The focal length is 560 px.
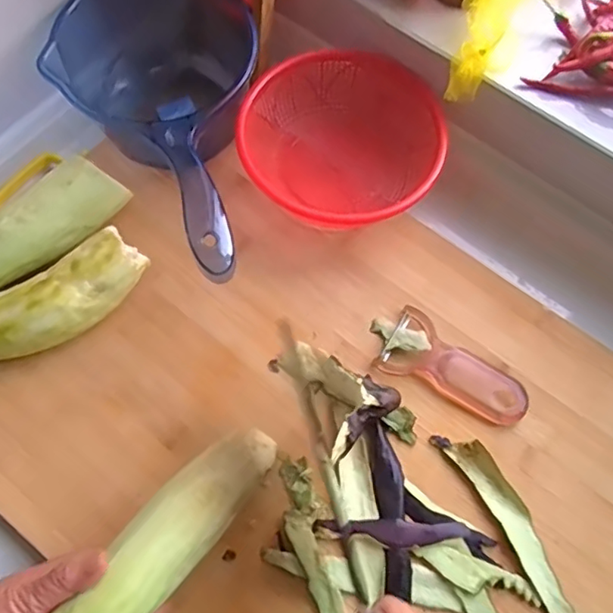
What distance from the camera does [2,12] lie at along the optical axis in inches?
17.29

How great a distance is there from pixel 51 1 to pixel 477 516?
525 mm

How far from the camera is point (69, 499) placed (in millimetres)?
420

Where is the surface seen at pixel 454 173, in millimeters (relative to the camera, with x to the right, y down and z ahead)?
(187, -168, 707)

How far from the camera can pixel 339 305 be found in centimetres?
48.5

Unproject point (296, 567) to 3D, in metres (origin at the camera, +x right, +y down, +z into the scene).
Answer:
(-0.007, 0.187, 0.400)

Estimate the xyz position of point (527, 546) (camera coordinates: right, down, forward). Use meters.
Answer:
(0.163, 0.177, 0.412)

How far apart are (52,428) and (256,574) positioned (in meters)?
0.193

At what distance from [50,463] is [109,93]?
34.3cm

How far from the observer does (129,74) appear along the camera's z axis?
0.544 meters

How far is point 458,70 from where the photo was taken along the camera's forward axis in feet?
1.473

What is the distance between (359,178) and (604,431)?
31.1 cm

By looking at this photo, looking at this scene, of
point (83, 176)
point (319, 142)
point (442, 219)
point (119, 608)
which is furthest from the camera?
point (442, 219)

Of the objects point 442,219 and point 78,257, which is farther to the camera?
point 442,219

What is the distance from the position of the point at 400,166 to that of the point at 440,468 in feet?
0.956

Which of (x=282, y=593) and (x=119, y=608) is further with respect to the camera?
(x=282, y=593)

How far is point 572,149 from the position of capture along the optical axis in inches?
25.91

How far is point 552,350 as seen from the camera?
0.473m

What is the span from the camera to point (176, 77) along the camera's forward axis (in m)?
0.549

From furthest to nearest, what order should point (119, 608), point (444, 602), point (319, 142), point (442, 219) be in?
point (442, 219) > point (319, 142) > point (444, 602) > point (119, 608)

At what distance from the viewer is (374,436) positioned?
0.432m

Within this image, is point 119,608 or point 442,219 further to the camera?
point 442,219

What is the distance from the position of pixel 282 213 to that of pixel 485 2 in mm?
239
